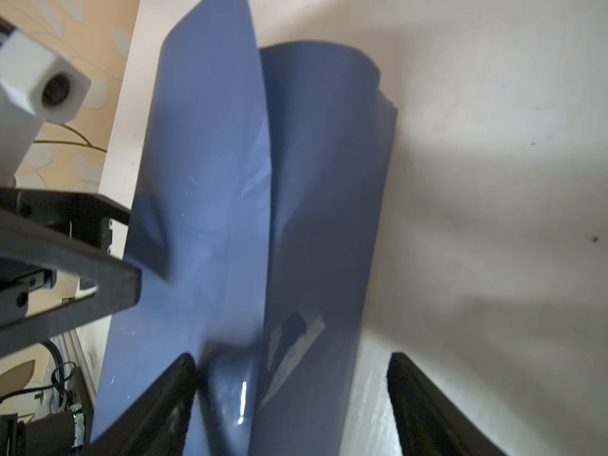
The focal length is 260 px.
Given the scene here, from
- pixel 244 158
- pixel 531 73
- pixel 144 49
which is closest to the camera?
pixel 244 158

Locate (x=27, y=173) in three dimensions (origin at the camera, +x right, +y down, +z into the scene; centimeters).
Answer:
(-53.6, -9.9, 46.5)

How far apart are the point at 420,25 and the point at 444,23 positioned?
0.46 inches

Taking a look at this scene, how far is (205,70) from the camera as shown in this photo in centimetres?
9.2

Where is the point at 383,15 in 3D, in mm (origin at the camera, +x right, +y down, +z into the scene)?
(45, -114, 146)

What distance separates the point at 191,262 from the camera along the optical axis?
0.333ft

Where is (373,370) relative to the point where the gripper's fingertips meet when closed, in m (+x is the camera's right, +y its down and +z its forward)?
(0.040, 0.018, 0.036)

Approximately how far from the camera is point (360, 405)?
0.437ft

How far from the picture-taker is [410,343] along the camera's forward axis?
123 mm

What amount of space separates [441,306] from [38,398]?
2.182 feet

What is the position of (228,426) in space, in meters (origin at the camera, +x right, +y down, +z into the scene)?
(-0.025, 0.062, 0.085)

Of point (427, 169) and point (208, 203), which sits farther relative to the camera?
point (427, 169)

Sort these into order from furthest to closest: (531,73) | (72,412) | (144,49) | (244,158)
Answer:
1. (144,49)
2. (72,412)
3. (531,73)
4. (244,158)

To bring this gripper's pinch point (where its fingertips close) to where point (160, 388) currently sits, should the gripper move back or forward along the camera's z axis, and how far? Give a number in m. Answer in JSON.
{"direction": "back", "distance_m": 0.023}

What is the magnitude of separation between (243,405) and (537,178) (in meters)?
0.131

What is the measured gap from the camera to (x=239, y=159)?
0.267 ft

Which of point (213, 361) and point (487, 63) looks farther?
point (487, 63)

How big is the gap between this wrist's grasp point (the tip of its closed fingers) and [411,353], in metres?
0.062

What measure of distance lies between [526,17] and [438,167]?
6.3cm

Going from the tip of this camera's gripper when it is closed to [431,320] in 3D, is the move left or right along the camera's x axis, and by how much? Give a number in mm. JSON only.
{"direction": "right", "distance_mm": 63}

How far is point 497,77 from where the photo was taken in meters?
0.110

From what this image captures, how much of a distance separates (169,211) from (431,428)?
11.8 cm

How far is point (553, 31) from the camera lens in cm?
10.2

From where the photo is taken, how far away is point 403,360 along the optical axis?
0.292 feet

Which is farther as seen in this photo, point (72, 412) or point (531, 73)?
point (72, 412)

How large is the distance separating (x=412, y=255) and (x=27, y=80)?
0.183m

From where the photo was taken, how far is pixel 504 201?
0.106 metres
